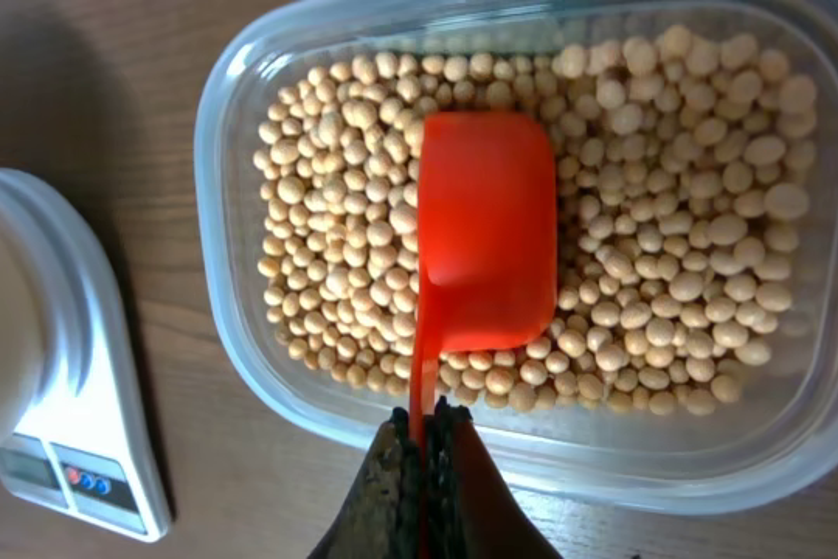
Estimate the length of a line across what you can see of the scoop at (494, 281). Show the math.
True span: about 3.1 cm
Opposite edges: (419, 278), (554, 284)
Span in pixels = sqrt((554 - 419)^2 + (284 - 278)^2) = 135 px
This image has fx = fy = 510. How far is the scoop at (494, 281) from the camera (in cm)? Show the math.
Depth = focal length * true span / span in pixels = 510 * 3.1 / 135 = 11.7 cm
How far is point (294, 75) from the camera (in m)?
0.14
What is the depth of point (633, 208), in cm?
11.8
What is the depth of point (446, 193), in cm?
11.1
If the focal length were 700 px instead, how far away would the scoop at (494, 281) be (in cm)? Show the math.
Depth = focal length * true span / span in pixels = 700 * 3.1 / 135 = 16.1 cm
